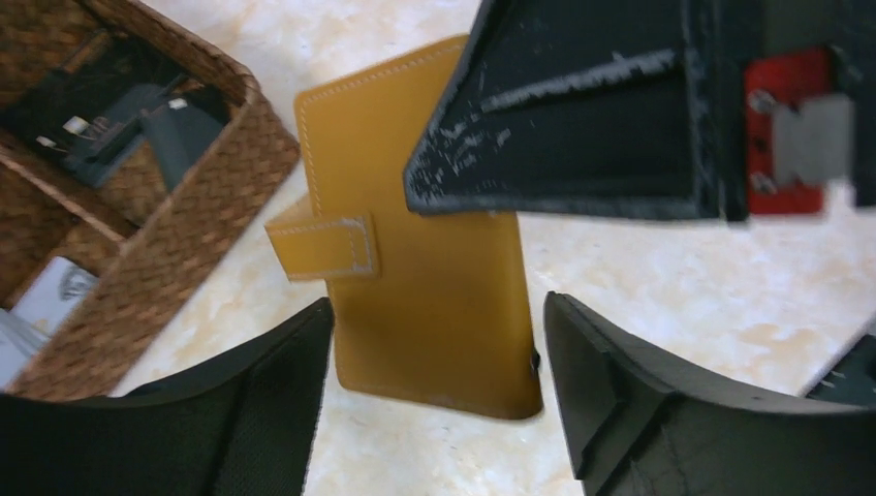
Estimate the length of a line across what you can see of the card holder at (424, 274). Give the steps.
Real size ≈ 10.4 cm
Opposite edges: (350, 75), (441, 406)
Apparent size = √((441 - 350)² + (406 - 75)²) = 343 px
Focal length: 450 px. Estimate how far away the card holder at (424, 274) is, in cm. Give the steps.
Distance = focal length · real size / apparent size = 450 · 10.4 / 343 = 13.6 cm
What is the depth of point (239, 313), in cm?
28.6
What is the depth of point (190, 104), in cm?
30.8
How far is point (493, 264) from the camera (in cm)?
12.1
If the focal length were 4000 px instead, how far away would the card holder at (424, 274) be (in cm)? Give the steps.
Distance = focal length · real size / apparent size = 4000 · 10.4 / 343 = 121.3 cm
